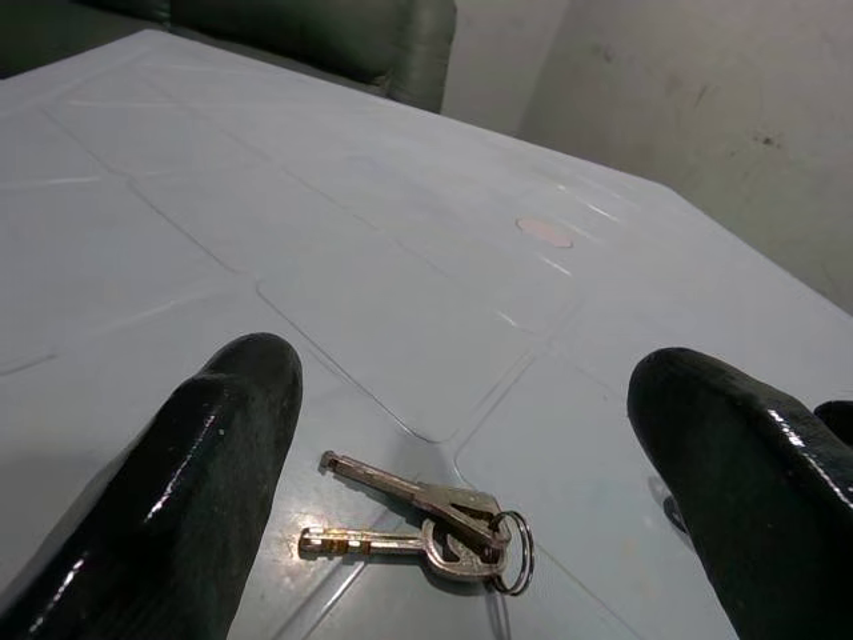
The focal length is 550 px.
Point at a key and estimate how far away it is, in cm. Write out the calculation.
Location: (457, 563)
Edges: (320, 528), (505, 561)
Size in the image = √((505 - 320)² + (561 - 528)²) = 188 px
True size ≈ 5.1 cm
Distance = focal length × true size / size in the image = 550 × 5.1 / 188 = 14.9 cm
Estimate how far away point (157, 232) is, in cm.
23.8
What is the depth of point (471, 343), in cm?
24.9
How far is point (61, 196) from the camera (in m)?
0.237
